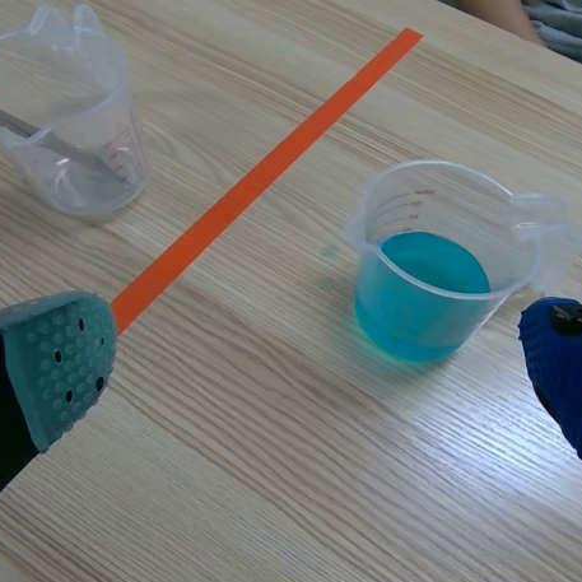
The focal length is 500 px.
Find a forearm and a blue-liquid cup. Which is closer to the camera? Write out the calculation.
Forearm: at (518, 22), depth ≈ 67.7 cm
Blue-liquid cup: at (446, 241), depth ≈ 31.0 cm
Depths: 31.0 < 67.7
Answer: blue-liquid cup
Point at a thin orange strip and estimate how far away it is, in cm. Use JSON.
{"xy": [148, 285], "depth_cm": 31.4}
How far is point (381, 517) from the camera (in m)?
0.262
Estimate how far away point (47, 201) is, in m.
0.316
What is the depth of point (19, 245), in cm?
31.9
